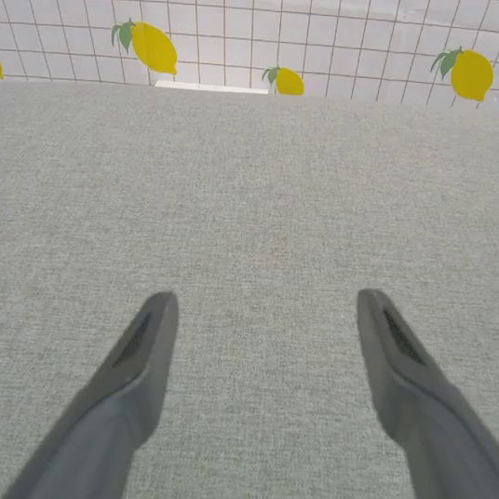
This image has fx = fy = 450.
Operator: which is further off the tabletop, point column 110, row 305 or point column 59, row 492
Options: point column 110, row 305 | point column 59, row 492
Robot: point column 59, row 492
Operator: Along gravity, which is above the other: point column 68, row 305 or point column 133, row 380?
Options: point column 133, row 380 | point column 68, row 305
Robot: point column 133, row 380
